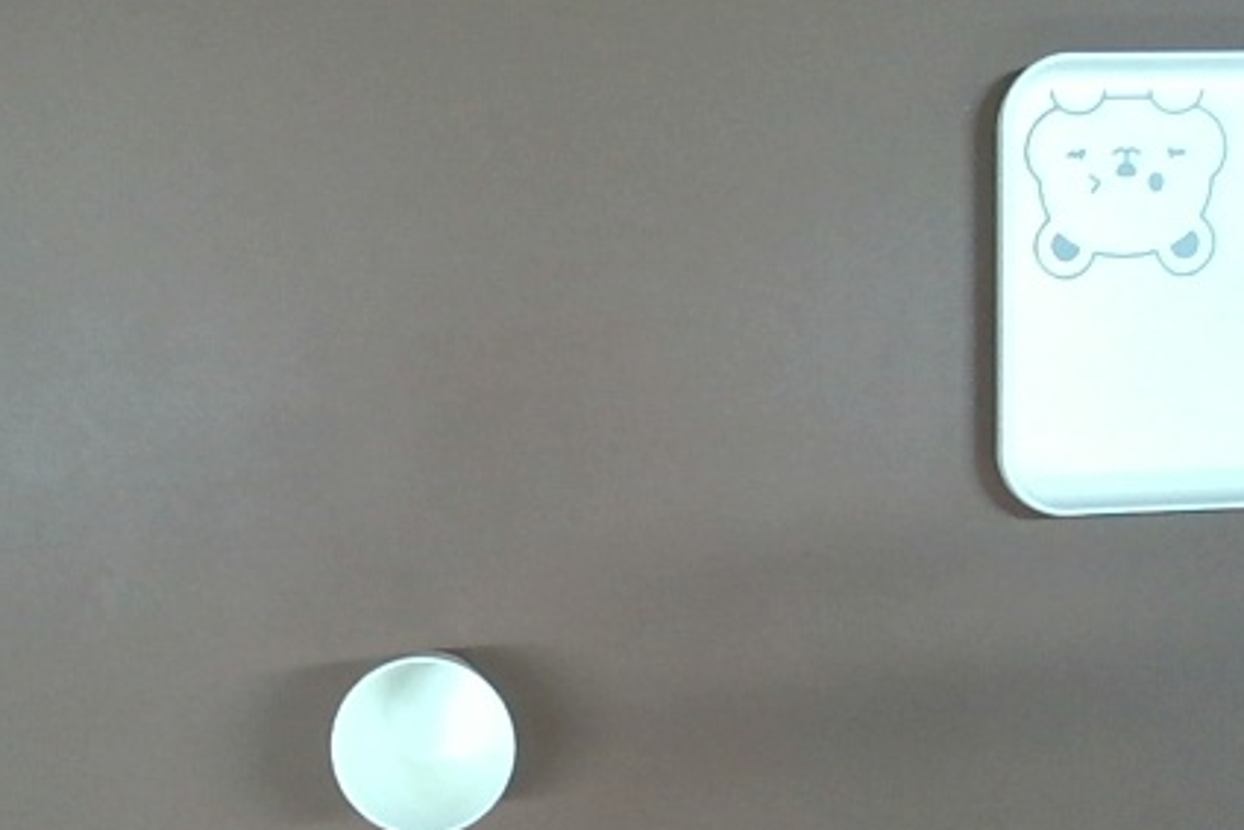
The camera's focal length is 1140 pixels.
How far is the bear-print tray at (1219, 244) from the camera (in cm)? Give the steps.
Physical size ≈ 22.1 cm
Edge pixels: (1220, 54), (1220, 505)
Size in the image = 505 − 54 = 451 px
Distance = focal length × physical size / size in the image = 1140 × 22.1 / 451 = 55.9 cm
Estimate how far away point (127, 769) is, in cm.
55.3
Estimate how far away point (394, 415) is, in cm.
54.5
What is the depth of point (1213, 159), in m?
0.56
